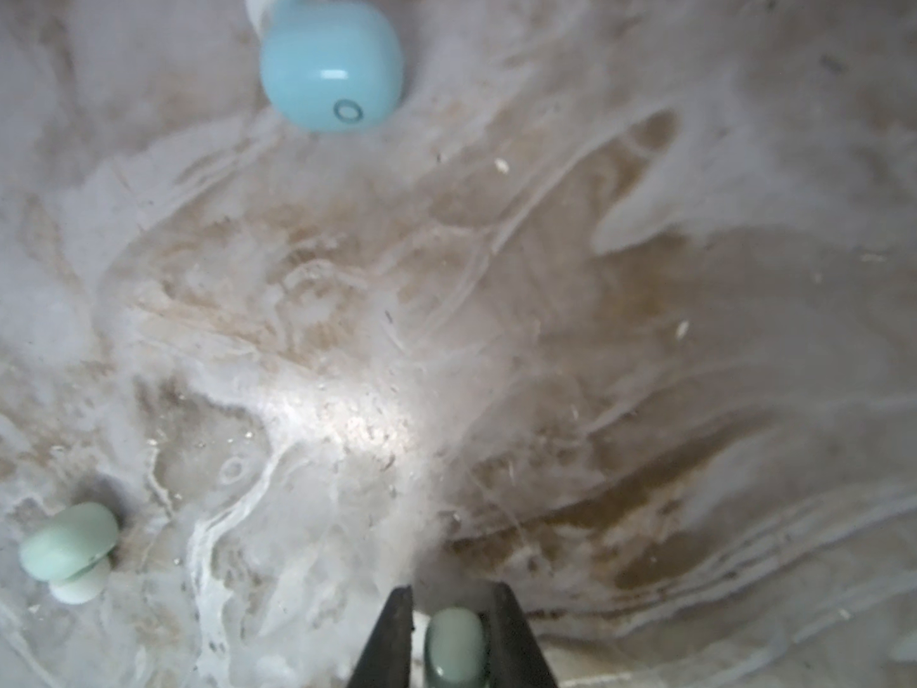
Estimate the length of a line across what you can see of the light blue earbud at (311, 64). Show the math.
True size ≈ 2.1 cm
Endpoints: (260, 61), (403, 70)
Size in pixels = √((403 − 260)² + (70 − 61)²) = 143 px
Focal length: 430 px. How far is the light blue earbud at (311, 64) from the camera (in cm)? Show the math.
Depth = focal length × true size ÷ size in pixels = 430 × 2.1 ÷ 143 = 6.3 cm
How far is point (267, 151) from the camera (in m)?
0.078
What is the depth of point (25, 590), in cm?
12.7
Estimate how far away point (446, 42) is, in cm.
6.8
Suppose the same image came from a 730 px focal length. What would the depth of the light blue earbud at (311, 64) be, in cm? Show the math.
Depth = focal length × true size ÷ size in pixels = 730 × 2.1 ÷ 143 = 10.7 cm
